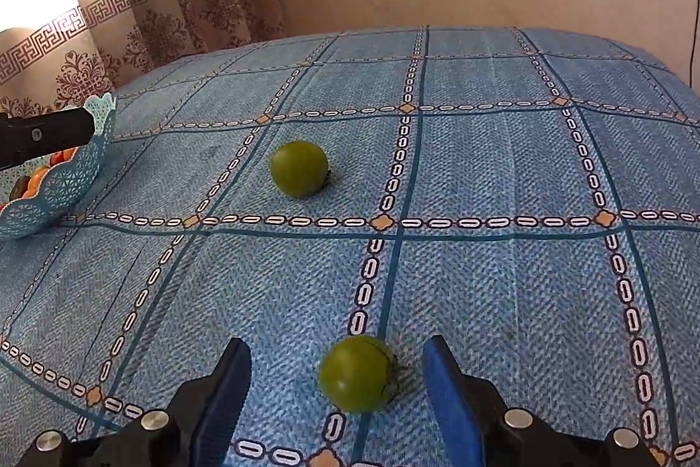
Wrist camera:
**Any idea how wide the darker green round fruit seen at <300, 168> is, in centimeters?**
3.5

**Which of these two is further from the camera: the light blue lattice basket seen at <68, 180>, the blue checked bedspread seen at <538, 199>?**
light blue lattice basket

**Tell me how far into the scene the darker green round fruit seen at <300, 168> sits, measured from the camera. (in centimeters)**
22.4

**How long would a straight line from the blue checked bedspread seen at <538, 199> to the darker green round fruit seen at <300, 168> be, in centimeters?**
14.1

